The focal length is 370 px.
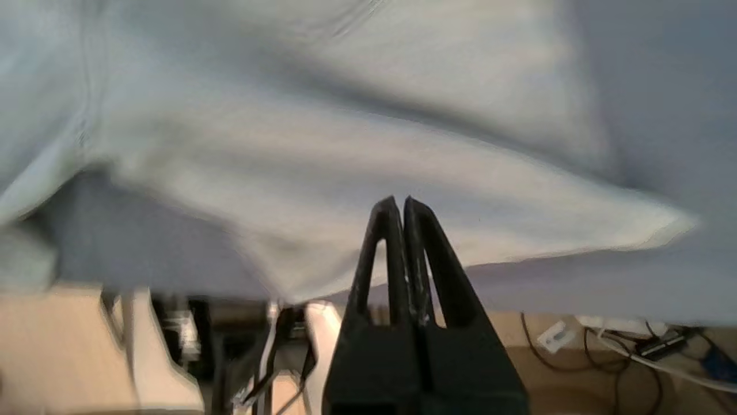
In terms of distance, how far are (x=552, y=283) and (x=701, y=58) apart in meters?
0.187

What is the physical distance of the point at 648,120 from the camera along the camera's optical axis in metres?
0.259

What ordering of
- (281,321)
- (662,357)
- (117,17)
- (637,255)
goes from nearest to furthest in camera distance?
(117,17), (637,255), (281,321), (662,357)

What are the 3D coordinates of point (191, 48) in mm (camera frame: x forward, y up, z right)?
(235, 101, -113)

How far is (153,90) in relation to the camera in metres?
0.237

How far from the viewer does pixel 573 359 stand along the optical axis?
40.90 inches

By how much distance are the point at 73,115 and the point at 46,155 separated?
0.040 meters

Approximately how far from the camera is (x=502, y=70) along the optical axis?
245 mm

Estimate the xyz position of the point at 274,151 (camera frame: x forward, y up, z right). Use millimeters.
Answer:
(264, 40, -67)

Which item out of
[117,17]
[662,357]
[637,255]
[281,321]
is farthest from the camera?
[662,357]

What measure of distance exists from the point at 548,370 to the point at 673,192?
0.958 meters

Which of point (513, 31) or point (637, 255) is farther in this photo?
point (637, 255)

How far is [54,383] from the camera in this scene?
1215mm

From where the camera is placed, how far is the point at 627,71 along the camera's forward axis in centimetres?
24.8

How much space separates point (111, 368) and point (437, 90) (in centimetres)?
141.0

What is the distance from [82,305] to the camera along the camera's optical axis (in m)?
1.119

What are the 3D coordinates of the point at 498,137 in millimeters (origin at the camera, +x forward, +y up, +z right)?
(261, 49, 90)

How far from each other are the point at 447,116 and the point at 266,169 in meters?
0.135

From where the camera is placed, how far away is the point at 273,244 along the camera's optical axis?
30.1cm

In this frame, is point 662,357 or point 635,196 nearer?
point 635,196

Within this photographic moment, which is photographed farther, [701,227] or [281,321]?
[281,321]

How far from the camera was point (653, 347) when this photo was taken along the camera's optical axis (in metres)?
1.002

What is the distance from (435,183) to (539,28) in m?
0.120
